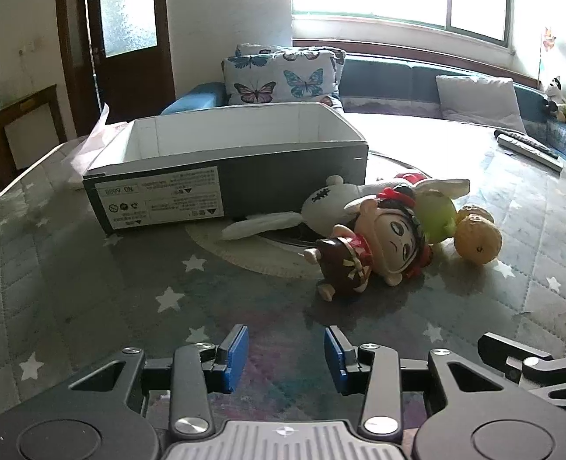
Please determine how far apart the point at (190, 287) and the green toy seen at (440, 218) are. Answer: 0.212 meters
How far does the round table seen at (88, 279) lie from the point of view of this shot? Answer: 0.247 meters
Depth to the yellow-orange fruit seen at (477, 238), please. Answer: 0.234 meters
Which has the larger depth value, the big-headed doll seen at (389, 240) or the open dark box seen at (284, 174)? Answer: the open dark box
For my depth test, please say which of the point at (435, 115) and the green toy seen at (440, 218) is the farther object. Answer: the point at (435, 115)
In this image, which is closer: the point at (69, 194) or the point at (60, 279)? Answer: the point at (60, 279)
Straight-line distance, the round table seen at (88, 279) to the open dark box seen at (284, 174)? Answer: 0.201 meters
distance from camera to the point at (59, 378)? Answer: 0.164 meters
